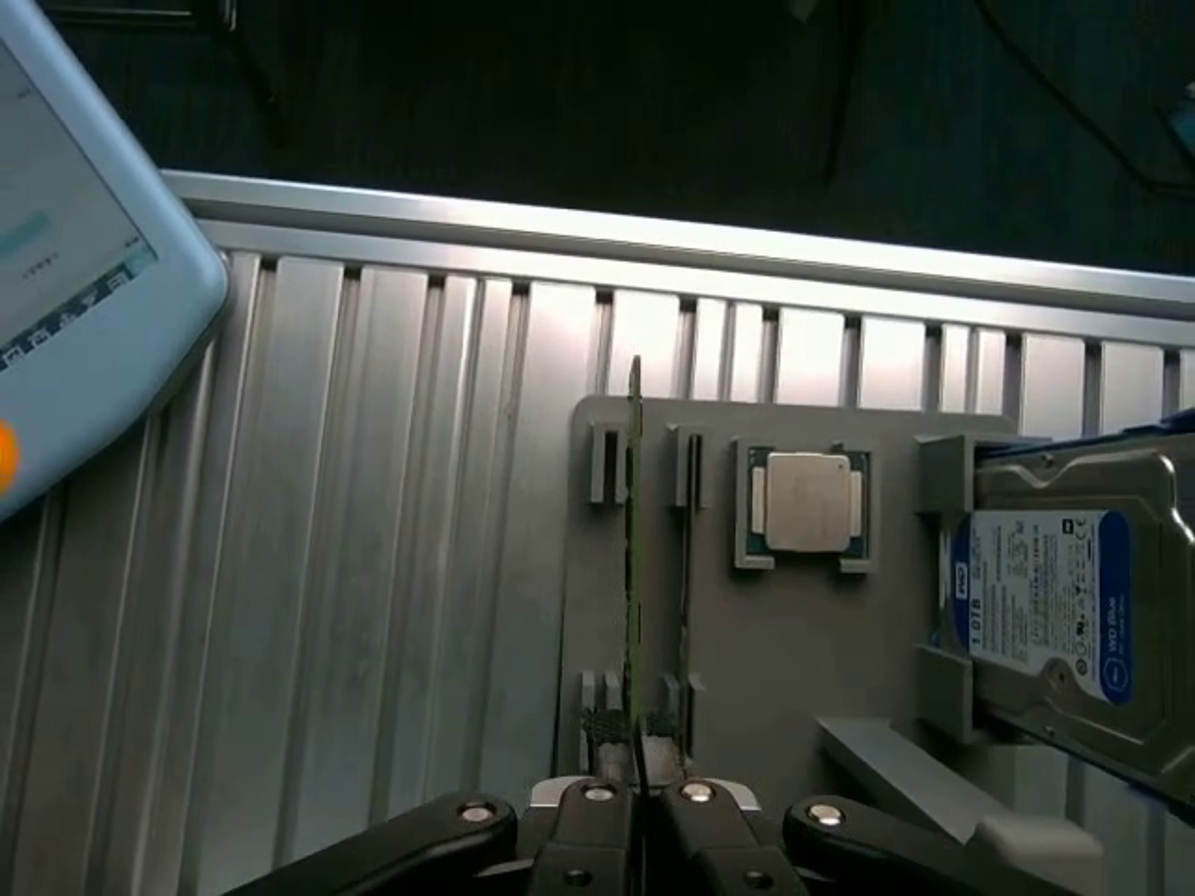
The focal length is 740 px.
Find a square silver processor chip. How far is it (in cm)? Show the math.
Pixel: (807, 490)
Opposite edges: (804, 454), (804, 551)
Span in the image = 551 − 454 = 97 px
Physical span ≈ 4.2 cm
Depth = focal length × physical span / span in the image = 740 × 4.2 / 97 = 32.0 cm
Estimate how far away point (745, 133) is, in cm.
123.3
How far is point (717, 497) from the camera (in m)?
0.331
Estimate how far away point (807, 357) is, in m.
0.349
